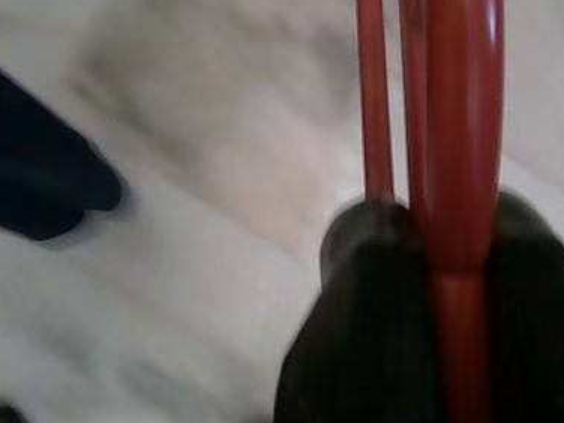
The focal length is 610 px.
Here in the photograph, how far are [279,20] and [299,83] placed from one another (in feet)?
0.276

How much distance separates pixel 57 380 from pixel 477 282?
26.62 inches

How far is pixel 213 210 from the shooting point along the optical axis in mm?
675

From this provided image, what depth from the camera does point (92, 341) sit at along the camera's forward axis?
673 millimetres

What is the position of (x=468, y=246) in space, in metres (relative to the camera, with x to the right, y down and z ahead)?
(0.021, 0.004, 0.068)

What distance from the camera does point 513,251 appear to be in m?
0.068

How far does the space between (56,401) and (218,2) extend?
476 mm

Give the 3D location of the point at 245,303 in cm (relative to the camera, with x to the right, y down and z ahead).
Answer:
(-3.8, 9.6, 66.3)

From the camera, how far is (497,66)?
6.3 centimetres

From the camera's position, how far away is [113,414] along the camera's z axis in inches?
26.25

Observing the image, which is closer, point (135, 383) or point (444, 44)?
point (444, 44)

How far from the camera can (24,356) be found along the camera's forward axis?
0.678 meters

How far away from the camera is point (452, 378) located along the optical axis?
0.067 metres

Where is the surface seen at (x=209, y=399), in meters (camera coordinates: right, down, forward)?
(-0.073, 0.193, 0.659)

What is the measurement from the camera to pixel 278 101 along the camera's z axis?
0.682 m

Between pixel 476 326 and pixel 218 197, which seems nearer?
pixel 476 326

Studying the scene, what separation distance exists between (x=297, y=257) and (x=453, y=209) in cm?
59.8

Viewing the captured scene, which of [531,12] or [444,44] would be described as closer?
[444,44]

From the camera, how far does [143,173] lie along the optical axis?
0.690 metres

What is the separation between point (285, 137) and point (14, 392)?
0.387 meters

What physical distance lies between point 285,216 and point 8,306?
307mm
